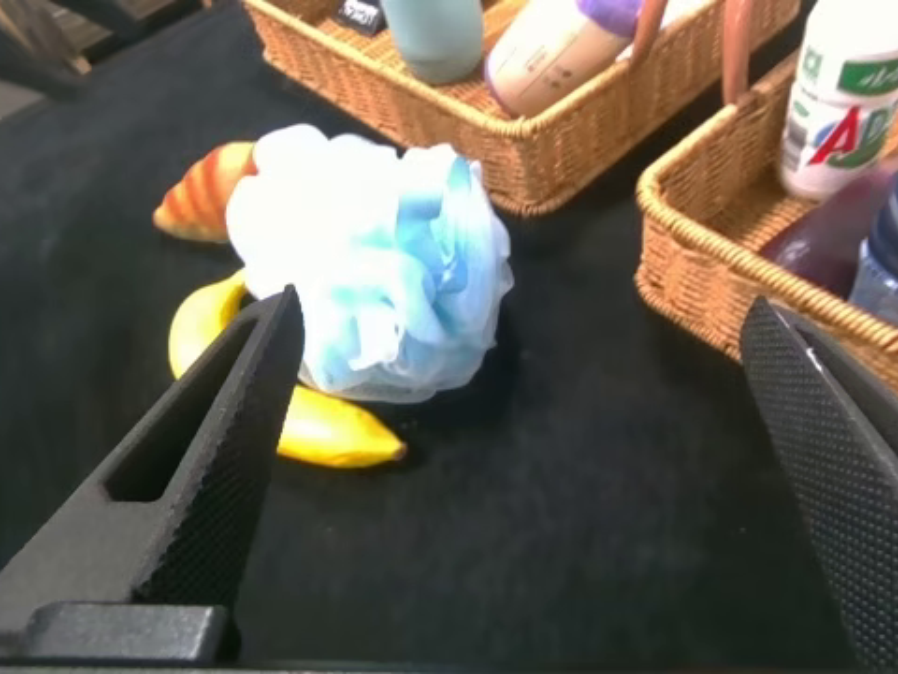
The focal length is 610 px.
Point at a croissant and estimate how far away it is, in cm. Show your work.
Position in the image: (191, 212)
Opposite edges: (185, 238), (224, 144)
Size in the image = √((224 − 185)² + (238 − 144)²) = 102 px
Actual size ≈ 7.2 cm
Distance from the camera = focal length × actual size / size in the image = 610 × 7.2 / 102 = 43.1 cm
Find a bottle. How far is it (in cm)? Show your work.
Position in the image: (865, 34)
Opposite edges: (796, 81), (896, 106)
Size in the image = √((896 − 796)² + (106 − 81)²) = 103 px
Actual size ≈ 4.8 cm
Distance from the camera = focal length × actual size / size in the image = 610 × 4.8 / 103 = 28.4 cm
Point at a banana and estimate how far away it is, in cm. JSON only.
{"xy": [333, 437], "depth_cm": 29.6}
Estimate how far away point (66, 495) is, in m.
0.34
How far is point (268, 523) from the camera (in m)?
0.31
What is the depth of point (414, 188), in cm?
26.8
